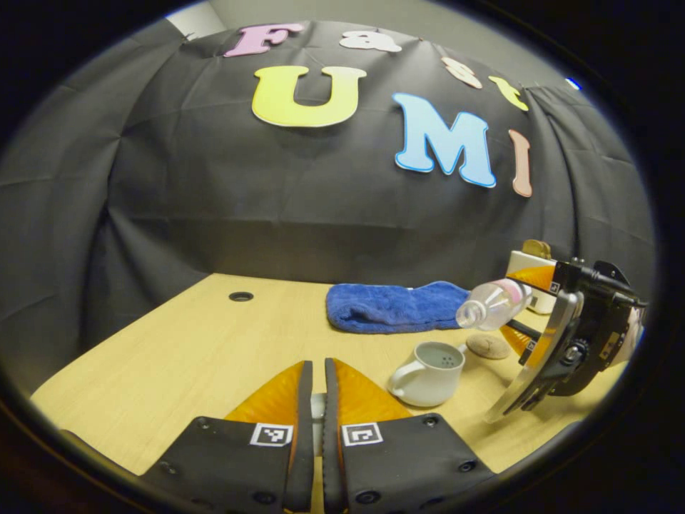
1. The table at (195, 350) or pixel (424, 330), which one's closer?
table at (195, 350)
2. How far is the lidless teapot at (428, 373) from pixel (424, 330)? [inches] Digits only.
8.9
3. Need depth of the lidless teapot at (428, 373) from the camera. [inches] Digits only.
7.8
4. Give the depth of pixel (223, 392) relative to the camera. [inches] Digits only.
7.6
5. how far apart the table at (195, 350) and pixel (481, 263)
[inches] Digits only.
33.0
